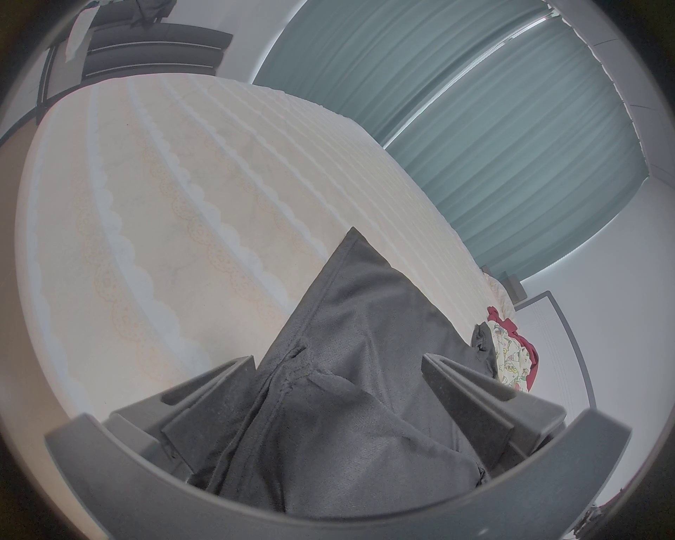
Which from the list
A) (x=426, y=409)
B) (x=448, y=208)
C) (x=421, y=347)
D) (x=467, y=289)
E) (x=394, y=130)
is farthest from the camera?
(x=448, y=208)

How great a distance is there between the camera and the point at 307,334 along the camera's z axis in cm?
13.9

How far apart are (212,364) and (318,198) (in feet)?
0.770

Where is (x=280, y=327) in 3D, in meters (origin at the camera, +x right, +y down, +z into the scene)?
(-0.042, 0.043, 0.130)

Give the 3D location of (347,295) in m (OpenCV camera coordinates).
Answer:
(0.011, 0.026, 0.185)

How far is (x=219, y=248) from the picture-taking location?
129 millimetres

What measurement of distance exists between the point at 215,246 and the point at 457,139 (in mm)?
1654

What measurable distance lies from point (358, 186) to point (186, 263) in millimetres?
355

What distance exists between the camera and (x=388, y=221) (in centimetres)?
37.8

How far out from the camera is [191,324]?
93 millimetres

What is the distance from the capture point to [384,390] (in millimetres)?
151

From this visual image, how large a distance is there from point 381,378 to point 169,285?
7.45 inches

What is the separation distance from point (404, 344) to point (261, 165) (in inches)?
11.43

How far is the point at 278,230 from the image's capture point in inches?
6.96

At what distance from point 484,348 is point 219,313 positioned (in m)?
0.565

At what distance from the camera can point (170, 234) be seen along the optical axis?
10.7cm

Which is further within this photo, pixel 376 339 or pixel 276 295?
pixel 376 339

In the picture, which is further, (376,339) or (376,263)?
(376,263)

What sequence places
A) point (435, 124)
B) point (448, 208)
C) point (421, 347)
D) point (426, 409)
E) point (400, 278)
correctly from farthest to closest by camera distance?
point (448, 208) → point (435, 124) → point (400, 278) → point (421, 347) → point (426, 409)

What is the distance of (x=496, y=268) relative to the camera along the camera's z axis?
1417mm

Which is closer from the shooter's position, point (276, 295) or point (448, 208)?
point (276, 295)

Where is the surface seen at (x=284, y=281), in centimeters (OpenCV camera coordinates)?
(-4.5, 1.0, 15.3)

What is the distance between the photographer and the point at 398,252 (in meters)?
0.328
